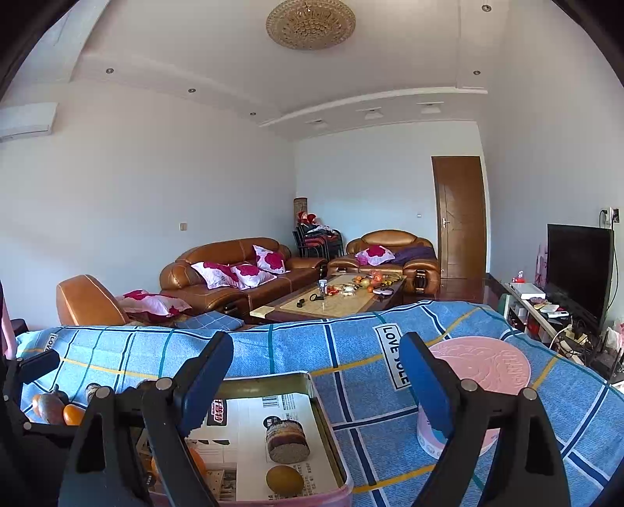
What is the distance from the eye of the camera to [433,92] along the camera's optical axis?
2.343 meters

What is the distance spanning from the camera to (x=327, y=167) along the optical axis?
4201mm

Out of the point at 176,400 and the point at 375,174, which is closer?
the point at 176,400

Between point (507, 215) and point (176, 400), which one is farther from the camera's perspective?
point (507, 215)

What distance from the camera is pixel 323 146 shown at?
4167 mm

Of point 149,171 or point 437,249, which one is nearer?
point 149,171

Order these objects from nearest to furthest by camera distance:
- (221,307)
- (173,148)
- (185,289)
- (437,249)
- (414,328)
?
(414,328), (221,307), (185,289), (173,148), (437,249)

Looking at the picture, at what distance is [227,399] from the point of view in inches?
9.03

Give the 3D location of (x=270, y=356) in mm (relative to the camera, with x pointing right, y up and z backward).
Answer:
(-56, -110, -283)

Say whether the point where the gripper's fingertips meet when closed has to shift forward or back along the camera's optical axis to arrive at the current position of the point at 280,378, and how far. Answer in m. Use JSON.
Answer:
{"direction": "forward", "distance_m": 0.106}

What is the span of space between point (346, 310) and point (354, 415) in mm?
1231

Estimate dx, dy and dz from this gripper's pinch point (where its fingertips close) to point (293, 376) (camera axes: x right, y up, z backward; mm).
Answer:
(-24, -79, -108)

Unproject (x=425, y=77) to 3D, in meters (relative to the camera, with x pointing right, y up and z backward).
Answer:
(1.435, 2.486, -2.113)

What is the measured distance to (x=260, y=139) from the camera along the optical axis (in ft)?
11.640

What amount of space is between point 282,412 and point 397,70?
338.2 cm

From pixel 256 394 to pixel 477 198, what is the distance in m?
4.254

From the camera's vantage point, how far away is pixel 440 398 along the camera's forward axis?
0.067 meters

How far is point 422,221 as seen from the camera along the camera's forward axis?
3657mm

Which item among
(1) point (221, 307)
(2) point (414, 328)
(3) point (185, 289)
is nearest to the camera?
(2) point (414, 328)

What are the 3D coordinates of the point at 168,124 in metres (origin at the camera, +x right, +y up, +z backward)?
(-1.726, 1.702, -2.065)

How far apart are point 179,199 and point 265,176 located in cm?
170.6

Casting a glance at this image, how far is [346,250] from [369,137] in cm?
212.5

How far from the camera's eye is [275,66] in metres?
2.016

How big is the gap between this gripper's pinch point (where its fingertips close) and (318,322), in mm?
205

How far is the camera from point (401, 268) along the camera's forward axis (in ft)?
9.494

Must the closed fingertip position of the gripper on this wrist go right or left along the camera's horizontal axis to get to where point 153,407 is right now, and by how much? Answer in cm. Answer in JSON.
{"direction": "left", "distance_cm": 5.3}

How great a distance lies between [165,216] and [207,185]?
0.745 metres
